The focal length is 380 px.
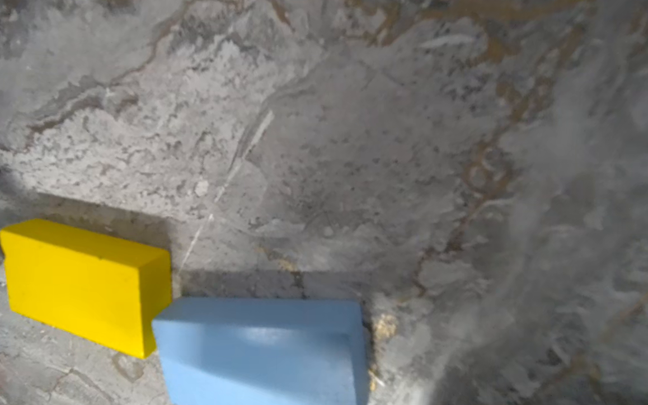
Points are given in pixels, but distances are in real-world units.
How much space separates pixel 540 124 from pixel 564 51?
0.044ft

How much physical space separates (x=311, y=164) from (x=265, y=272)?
0.108 ft

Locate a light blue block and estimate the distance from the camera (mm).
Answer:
[260,355], 97 mm

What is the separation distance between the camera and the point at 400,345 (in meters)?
0.103

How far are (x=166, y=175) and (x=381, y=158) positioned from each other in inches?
2.52

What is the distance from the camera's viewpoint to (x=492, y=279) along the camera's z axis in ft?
0.306

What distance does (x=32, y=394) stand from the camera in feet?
0.500

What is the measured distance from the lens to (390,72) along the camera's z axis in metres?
0.090

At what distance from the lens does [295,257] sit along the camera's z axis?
4.16 inches

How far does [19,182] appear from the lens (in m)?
0.127

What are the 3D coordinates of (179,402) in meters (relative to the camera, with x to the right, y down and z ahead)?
(-0.044, 0.056, 0.107)

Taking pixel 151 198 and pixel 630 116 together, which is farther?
pixel 151 198

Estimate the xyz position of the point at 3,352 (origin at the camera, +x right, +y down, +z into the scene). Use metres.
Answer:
(-0.143, 0.063, 0.152)

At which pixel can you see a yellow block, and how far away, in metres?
(85,285), 0.110 metres

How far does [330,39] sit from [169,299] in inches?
3.44

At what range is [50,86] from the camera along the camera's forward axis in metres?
0.115

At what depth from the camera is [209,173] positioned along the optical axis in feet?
0.352

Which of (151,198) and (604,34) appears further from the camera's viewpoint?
(151,198)
